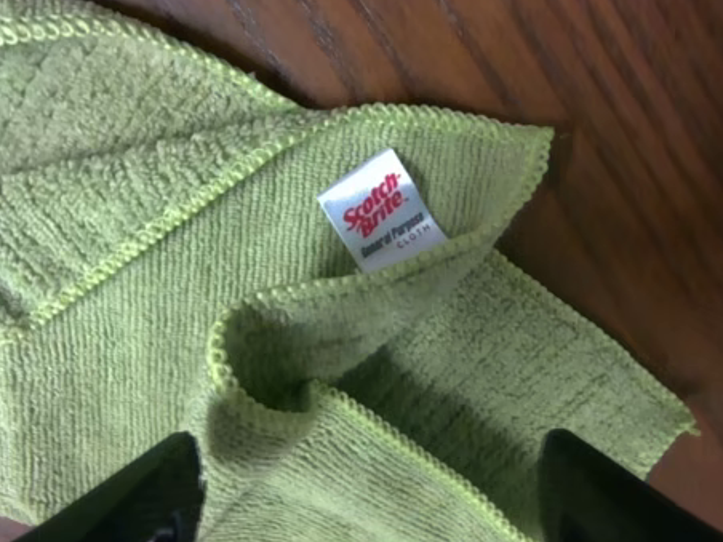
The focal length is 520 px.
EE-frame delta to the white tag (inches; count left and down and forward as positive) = -0.1, -1.3, 1.9
